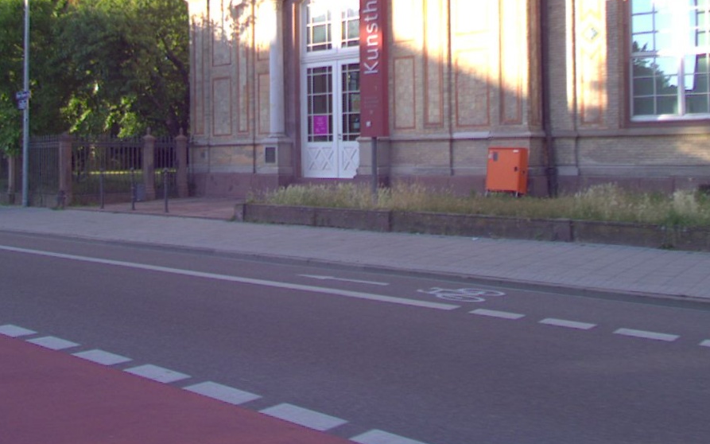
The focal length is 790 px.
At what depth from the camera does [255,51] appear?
23.5 m

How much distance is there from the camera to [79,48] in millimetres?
22811

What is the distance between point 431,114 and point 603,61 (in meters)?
4.17

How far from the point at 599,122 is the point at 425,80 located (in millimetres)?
4237

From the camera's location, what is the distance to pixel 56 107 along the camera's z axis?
78.7 ft

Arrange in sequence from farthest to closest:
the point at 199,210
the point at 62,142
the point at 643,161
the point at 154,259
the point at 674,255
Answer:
the point at 62,142, the point at 199,210, the point at 643,161, the point at 154,259, the point at 674,255

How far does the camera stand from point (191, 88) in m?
27.1

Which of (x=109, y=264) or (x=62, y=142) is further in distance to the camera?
(x=62, y=142)

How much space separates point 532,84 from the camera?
59.9 feet

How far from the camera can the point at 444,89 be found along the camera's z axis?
19451 mm

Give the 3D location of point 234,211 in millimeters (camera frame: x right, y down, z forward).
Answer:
(-3107, -265, 20217)

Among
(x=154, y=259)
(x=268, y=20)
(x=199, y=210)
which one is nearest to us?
(x=154, y=259)

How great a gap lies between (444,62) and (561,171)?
147 inches

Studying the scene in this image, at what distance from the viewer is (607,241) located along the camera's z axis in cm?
1246

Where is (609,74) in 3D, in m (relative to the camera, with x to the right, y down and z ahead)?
(5.65, -3.22, 17.95)

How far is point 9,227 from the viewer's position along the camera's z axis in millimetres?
18496

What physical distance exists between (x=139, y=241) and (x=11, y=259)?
2539mm

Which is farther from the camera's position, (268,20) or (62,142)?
(62,142)

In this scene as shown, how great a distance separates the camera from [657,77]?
17777 mm

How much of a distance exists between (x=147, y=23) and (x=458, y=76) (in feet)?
40.7

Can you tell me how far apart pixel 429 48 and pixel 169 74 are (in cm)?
1013

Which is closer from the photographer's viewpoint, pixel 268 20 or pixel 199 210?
pixel 199 210

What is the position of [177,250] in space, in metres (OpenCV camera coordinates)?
(-3.01, 0.46, 13.38)
